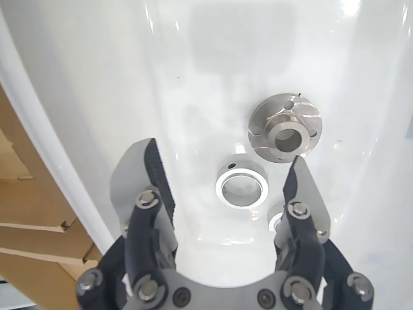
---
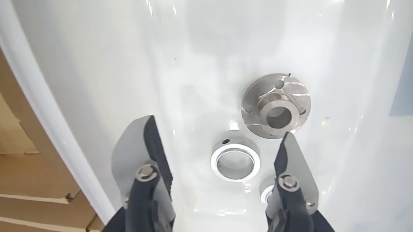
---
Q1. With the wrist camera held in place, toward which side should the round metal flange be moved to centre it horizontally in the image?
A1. Left

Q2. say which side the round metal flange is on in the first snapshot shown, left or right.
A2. Right

